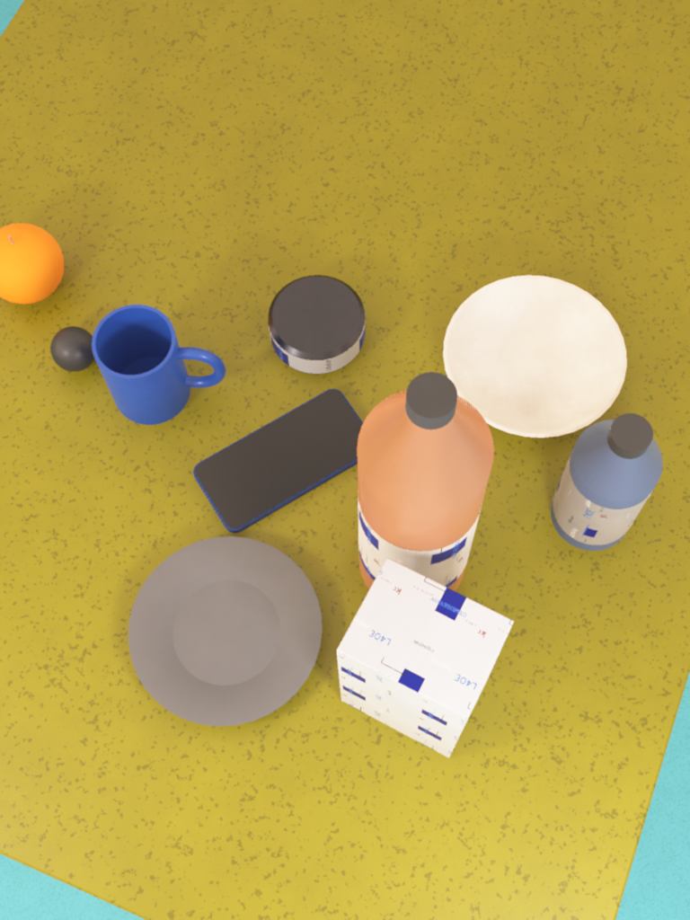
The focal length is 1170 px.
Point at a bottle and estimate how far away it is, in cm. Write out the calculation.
Position in the image: (421, 481)
Edges: (358, 479), (487, 482)
Apparent span = sqrt((487 - 358)^2 + (482 - 479)^2) = 129 px
Real span: about 8.4 cm
Distance from the camera = focal length * real span / apparent span = 1170 * 8.4 / 129 = 76.2 cm
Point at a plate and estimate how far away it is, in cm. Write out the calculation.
Position in the image: (225, 631)
Edges: (156, 700), (293, 562)
Apparent span = sqrt((293 - 156)^2 + (700 - 562)^2) = 194 px
Real span: about 15.4 cm
Distance from the camera = focal length * real span / apparent span = 1170 * 15.4 / 194 = 92.9 cm
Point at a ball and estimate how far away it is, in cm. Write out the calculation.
Position in the image: (72, 349)
Edges: (69, 326), (74, 371)
Apparent span = sqrt((74 - 69)^2 + (371 - 326)^2) = 45 px
Real span: about 3.9 cm
Distance from the camera = focal length * real span / apparent span = 1170 * 3.9 / 45 = 101.4 cm
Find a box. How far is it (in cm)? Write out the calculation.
Position in the image: (419, 656)
Edges: (351, 624), (482, 689)
Apparent span = sqrt((482 - 351)^2 + (689 - 624)^2) = 146 px
Real span: about 9.4 cm
Distance from the camera = focal length * real span / apparent span = 1170 * 9.4 / 146 = 75.3 cm
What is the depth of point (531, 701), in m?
0.920
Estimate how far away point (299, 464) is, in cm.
99.3
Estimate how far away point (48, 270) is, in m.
1.025
